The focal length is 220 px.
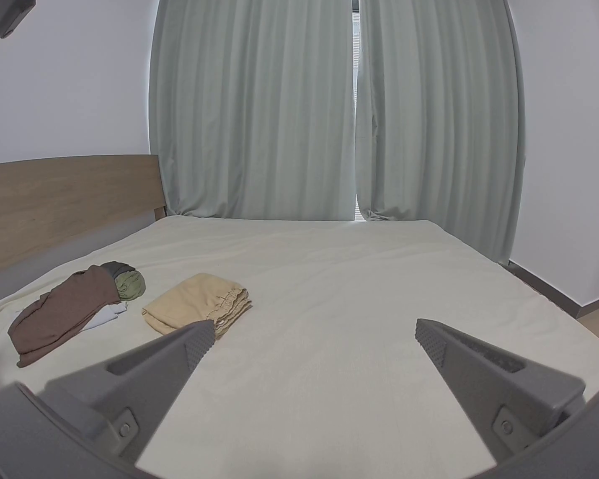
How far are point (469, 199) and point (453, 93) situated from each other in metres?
0.762

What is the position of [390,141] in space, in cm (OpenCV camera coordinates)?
(57.7, -61.5, 122.1)

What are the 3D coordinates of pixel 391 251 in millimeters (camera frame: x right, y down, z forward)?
(416, 62, 933)

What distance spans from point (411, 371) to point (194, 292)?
1.884 feet

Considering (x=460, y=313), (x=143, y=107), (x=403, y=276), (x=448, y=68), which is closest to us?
(x=460, y=313)

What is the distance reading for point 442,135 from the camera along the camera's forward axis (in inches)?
46.05

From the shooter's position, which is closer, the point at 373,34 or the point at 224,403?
the point at 224,403

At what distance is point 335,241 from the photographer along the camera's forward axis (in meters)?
1.075

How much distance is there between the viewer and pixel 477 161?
116.5 centimetres

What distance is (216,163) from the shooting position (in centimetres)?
142.2

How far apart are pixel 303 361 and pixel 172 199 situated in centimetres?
157.6

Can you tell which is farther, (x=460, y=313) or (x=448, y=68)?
(x=448, y=68)

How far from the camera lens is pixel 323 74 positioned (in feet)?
3.748

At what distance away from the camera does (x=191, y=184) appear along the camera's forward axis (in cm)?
149.0

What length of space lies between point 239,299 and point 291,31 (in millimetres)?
1578

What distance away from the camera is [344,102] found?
3.890 ft

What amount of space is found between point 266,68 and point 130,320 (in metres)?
1.512

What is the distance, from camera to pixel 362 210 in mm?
1446

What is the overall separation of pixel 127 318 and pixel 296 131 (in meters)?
1.299

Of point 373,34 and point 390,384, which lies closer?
point 390,384

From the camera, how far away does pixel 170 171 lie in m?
1.457

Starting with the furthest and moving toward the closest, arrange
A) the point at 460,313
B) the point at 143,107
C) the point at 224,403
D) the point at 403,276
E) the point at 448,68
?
the point at 143,107 > the point at 448,68 > the point at 403,276 > the point at 460,313 > the point at 224,403

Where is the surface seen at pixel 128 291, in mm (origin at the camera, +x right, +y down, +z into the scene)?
(-547, 178, 595)
